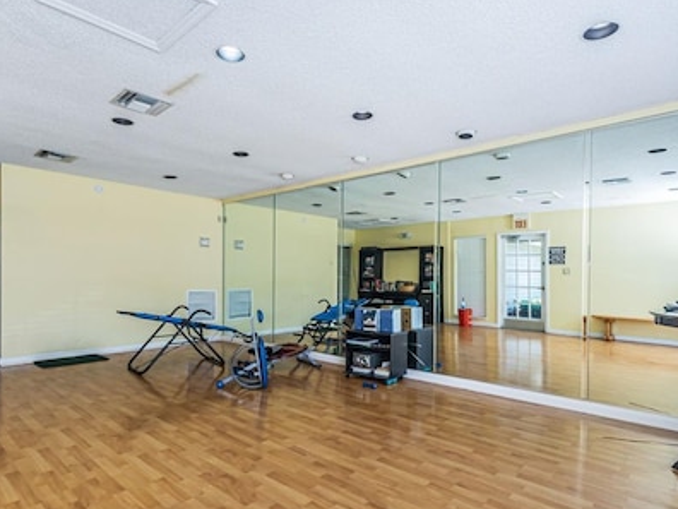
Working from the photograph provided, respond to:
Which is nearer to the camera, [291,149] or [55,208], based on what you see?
[291,149]

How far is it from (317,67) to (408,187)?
328 centimetres

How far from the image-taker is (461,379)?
4.66 meters

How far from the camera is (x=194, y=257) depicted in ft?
25.0

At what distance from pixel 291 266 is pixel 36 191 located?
12.6 ft

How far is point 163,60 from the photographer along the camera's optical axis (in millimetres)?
2937

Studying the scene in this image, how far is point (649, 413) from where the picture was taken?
3509 mm

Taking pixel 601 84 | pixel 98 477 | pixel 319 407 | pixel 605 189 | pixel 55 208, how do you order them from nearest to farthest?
1. pixel 98 477
2. pixel 601 84
3. pixel 319 407
4. pixel 605 189
5. pixel 55 208

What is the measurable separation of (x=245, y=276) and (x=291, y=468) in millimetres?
5572

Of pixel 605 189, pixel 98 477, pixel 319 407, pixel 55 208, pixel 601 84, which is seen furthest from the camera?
pixel 55 208

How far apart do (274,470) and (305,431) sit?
72 centimetres

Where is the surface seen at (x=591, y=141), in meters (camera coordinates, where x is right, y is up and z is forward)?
(2.42, 1.05, 4.19)

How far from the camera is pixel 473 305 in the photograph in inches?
362

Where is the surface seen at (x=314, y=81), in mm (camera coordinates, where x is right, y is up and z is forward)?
(-185, 1244, 3232)

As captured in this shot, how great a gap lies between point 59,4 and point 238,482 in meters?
2.80

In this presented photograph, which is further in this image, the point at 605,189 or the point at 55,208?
the point at 55,208

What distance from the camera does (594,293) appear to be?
453cm

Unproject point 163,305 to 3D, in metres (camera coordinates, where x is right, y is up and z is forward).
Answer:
(-3.01, -0.92, 7.18)

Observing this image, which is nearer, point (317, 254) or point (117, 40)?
point (117, 40)

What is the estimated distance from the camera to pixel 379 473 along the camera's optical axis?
8.31 feet

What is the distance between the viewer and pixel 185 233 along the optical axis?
752cm

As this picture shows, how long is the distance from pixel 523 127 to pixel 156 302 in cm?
600

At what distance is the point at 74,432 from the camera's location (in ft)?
10.4
